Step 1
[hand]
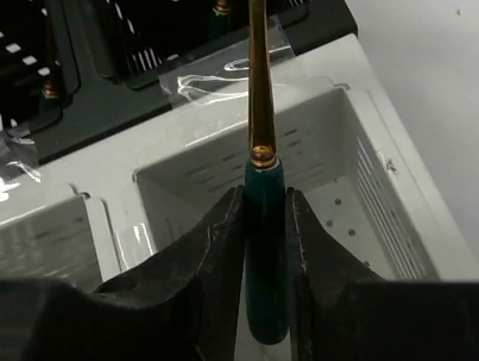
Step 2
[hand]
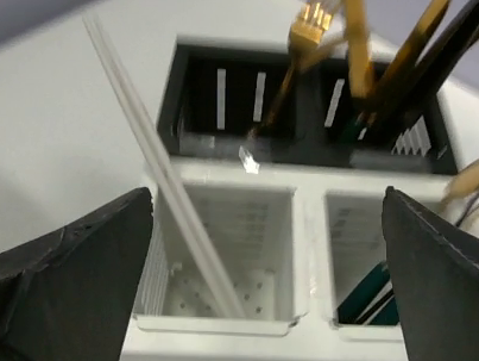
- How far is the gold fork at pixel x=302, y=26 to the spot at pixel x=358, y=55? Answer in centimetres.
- 4.4 cm
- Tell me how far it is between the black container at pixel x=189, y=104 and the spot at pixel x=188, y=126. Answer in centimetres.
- 1.5 cm
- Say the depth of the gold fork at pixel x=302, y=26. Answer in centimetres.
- 31.0 cm
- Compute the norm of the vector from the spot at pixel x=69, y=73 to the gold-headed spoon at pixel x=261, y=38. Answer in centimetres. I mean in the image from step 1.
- 8.0 cm
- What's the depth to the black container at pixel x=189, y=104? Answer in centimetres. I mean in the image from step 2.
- 33.4 cm
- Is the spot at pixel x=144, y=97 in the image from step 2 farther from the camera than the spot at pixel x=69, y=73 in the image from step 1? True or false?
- true
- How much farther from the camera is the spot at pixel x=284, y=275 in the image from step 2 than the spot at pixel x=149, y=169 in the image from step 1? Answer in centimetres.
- 12.0 cm
